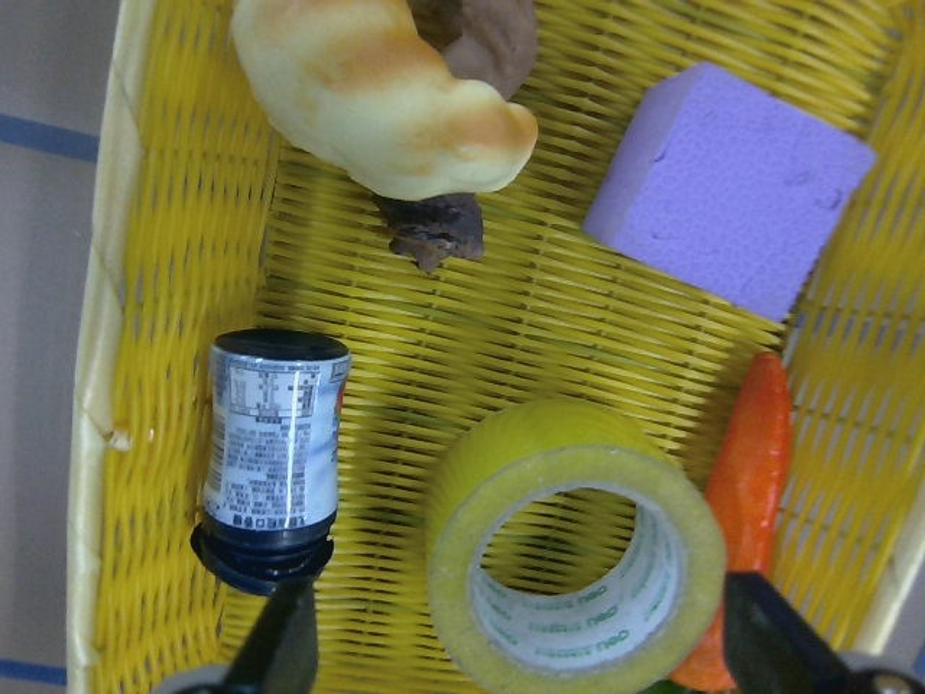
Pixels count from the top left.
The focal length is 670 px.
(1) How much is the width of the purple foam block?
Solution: 7.9 cm
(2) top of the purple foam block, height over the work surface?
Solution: 6.3 cm
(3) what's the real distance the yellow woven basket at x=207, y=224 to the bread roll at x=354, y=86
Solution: 8.3 cm
